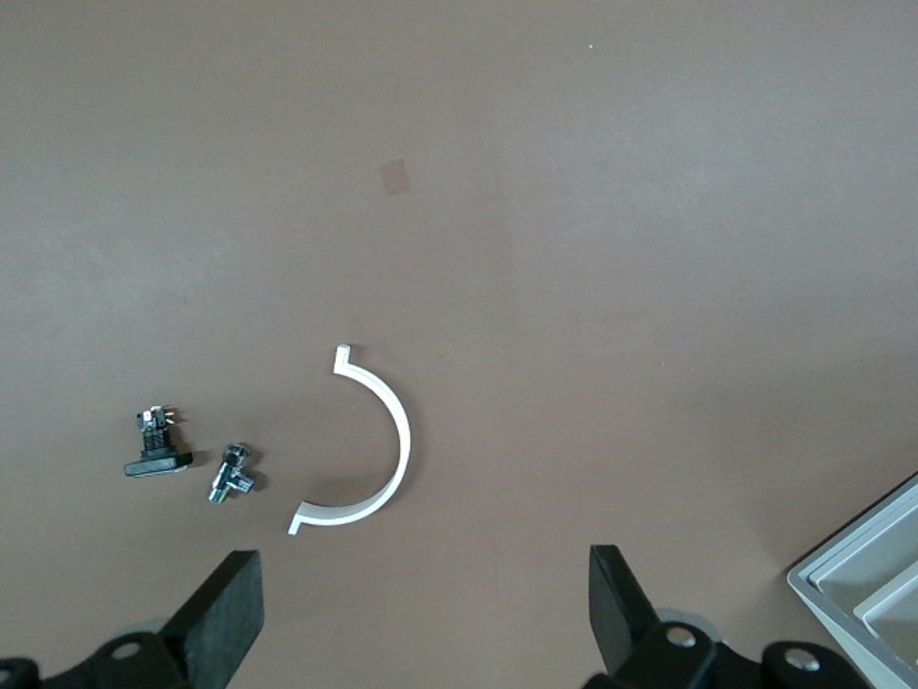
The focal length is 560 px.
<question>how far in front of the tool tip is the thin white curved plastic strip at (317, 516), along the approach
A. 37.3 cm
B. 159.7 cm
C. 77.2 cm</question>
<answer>A</answer>
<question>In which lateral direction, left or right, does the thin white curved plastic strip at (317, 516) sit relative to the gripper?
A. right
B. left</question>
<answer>B</answer>
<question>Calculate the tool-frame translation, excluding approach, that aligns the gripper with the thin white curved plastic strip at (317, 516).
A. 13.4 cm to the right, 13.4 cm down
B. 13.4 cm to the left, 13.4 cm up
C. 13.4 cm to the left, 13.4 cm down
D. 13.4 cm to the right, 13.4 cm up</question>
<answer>C</answer>
